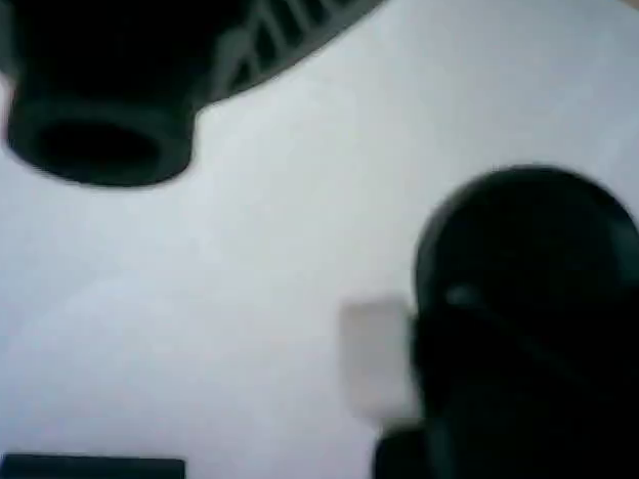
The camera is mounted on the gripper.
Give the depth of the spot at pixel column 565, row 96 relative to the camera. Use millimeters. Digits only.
231
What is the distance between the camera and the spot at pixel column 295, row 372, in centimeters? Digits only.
26.3
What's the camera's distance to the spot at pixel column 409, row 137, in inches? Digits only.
9.2
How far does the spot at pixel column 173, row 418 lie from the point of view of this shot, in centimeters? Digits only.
26.8
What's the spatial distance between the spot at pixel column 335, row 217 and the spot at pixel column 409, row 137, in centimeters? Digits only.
5.6
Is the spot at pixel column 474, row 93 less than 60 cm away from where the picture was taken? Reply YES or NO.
YES
